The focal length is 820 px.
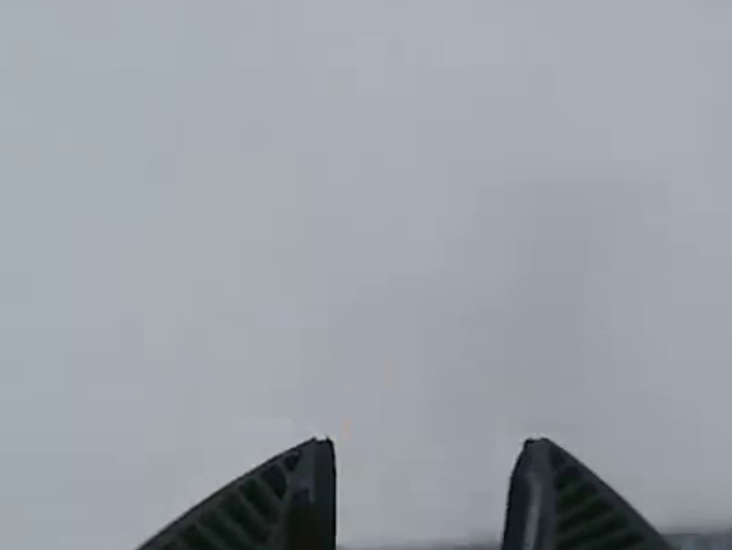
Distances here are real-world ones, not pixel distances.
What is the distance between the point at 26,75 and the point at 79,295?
0.10 metres

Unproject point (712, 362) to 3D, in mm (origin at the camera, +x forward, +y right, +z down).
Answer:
(391, 167, 42)

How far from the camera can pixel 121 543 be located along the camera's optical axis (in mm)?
443

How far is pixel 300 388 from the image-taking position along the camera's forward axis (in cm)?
39.1

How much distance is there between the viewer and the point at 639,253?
1.175 feet

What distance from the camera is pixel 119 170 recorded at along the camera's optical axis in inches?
13.04

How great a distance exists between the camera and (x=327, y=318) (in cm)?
37.1

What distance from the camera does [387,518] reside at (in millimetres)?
437

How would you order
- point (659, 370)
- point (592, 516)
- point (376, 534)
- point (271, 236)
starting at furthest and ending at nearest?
1. point (376, 534)
2. point (659, 370)
3. point (271, 236)
4. point (592, 516)

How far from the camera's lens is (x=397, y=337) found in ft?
1.24

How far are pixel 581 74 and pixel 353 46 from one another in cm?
8.8

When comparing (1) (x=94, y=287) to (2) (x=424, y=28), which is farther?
(1) (x=94, y=287)

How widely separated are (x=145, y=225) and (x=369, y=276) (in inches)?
3.79

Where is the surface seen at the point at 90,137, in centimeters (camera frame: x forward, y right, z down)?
(32.3, -10.6, -5.2)

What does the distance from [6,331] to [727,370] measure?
336 mm

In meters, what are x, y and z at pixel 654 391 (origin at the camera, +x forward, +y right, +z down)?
(0.399, 0.142, 0.057)

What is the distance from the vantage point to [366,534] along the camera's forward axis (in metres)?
0.44

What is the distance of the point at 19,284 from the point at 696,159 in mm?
289

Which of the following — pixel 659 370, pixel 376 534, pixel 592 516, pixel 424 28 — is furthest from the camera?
pixel 376 534

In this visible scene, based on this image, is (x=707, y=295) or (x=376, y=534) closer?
(x=707, y=295)

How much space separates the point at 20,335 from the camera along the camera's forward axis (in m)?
0.37
